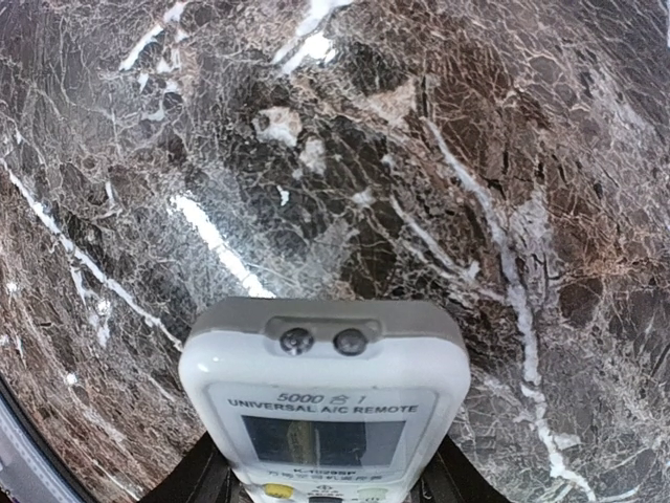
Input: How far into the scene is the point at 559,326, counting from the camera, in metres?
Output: Looks like 0.098 metres.
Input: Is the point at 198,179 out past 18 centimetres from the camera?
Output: no
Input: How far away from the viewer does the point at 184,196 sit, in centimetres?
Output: About 12.2 centimetres.
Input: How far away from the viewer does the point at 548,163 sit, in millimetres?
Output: The point at 548,163 sits about 89 millimetres away.
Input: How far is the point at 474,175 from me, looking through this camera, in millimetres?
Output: I'd estimate 96 millimetres.
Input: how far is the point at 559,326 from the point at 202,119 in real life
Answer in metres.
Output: I'd say 0.138 metres.
